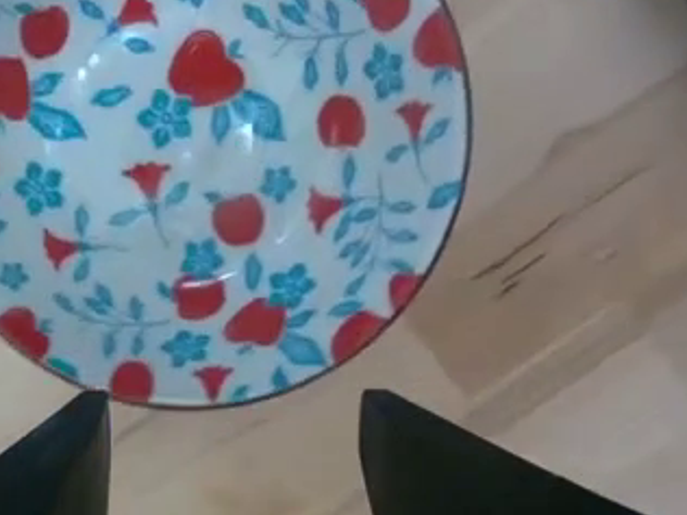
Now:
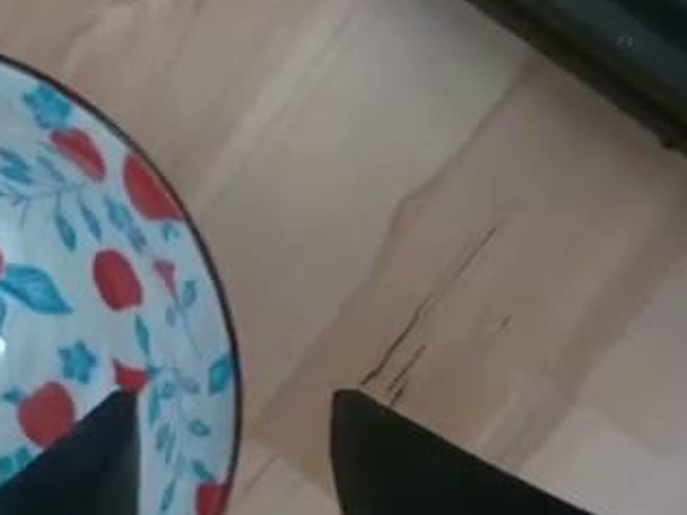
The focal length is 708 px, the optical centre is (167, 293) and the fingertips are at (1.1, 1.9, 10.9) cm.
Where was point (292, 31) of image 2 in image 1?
out of view
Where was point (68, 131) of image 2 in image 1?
out of view
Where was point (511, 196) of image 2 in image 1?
[652, 156]
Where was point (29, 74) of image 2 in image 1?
out of view
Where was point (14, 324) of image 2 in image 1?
[232, 139]
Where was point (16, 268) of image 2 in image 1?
[251, 93]
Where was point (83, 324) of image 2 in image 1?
[293, 153]
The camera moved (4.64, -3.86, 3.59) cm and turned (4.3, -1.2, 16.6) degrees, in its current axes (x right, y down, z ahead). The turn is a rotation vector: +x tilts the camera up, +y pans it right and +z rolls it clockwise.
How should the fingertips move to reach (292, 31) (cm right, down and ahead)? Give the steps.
Same point in image 1: out of view, so can't triangulate
Estimated depth ≈ 15.7 cm
Right of the camera = (x - centre x) · depth / focal length = (292 - 167) · 15.7 / 708 = 2.8 cm
Down from the camera = (y - centre y) · depth / focal length = (31 - 293) · 15.7 / 708 = -5.8 cm
Offset = (right, down, depth) - fingertips = (2.8, -5.8, 15.7) - (1.1, 1.9, 10.9) = (1.7, -7.7, 4.8) cm
Is that point where the fingertips would close? no
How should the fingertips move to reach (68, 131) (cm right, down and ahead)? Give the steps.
Same point in image 1: out of view, so can't triangulate
Estimated depth ≈ 11.4 cm
Right of the camera = (x - centre x) · depth / focal length = (68 - 167) · 11.4 / 708 = -1.6 cm
Down from the camera = (y - centre y) · depth / focal length = (131 - 293) · 11.4 / 708 = -2.6 cm
Offset = (right, down, depth) - fingertips = (-1.6, -2.6, 11.4) - (1.1, 1.9, 10.9) = (-2.7, -4.5, 0.5) cm
Is that point where the fingertips would close? no
